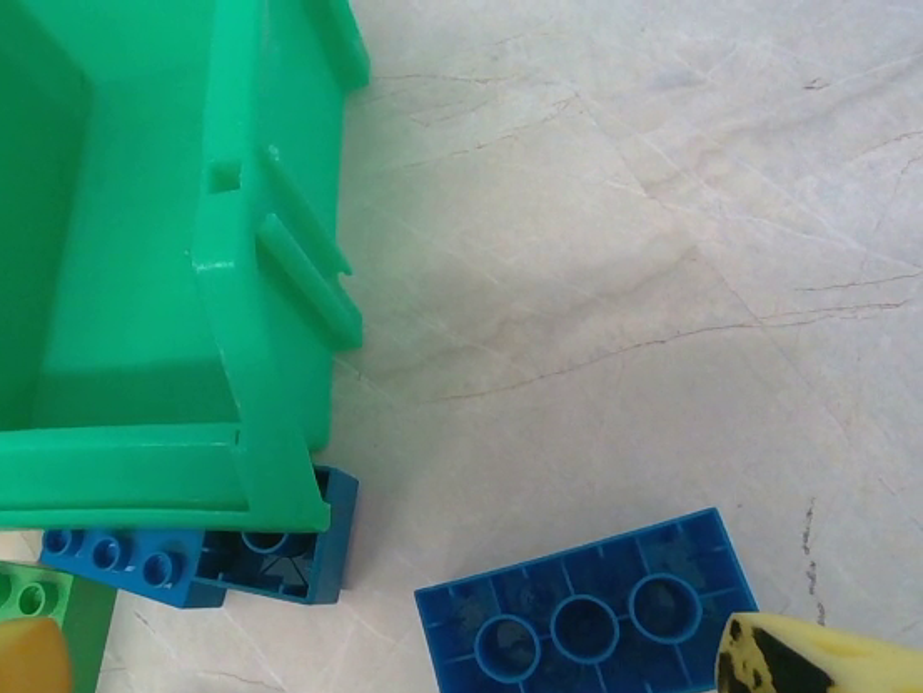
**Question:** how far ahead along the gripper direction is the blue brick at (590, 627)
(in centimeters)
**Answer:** Around 3 cm to go.

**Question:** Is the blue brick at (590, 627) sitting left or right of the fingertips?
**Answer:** Hmm, right.

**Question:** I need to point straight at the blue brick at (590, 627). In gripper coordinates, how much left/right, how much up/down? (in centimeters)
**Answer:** It's 4 cm right and 3 cm down.

